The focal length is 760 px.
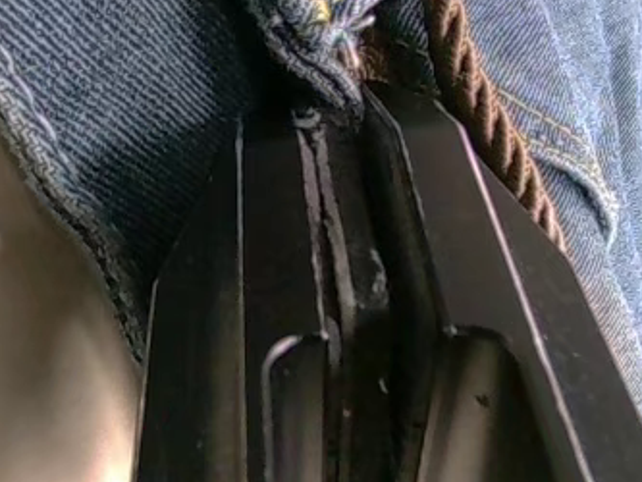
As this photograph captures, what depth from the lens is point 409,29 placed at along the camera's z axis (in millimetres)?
95

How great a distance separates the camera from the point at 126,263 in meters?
0.083

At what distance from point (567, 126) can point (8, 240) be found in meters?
0.092

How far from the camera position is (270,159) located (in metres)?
0.077

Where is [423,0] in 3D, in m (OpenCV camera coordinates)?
(0.013, -0.029, 0.091)

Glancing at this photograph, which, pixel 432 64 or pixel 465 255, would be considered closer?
pixel 465 255

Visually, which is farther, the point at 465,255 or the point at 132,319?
the point at 132,319

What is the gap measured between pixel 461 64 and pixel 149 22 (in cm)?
3.8

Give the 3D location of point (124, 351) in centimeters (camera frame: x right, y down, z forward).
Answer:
(-2.4, 1.3, 9.1)

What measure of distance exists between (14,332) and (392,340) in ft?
0.136

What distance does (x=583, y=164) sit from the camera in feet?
0.433

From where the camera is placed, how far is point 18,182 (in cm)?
8.1

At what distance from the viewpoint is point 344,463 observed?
70 millimetres

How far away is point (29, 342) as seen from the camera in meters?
0.082

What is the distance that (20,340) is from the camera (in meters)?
0.081

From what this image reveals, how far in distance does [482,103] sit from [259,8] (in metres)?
0.030

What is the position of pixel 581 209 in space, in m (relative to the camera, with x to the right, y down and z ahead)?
(0.045, -0.006, 0.136)

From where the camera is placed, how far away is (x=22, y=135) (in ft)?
0.247

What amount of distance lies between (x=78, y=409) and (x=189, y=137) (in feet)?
0.109

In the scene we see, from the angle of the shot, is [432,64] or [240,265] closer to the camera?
[240,265]
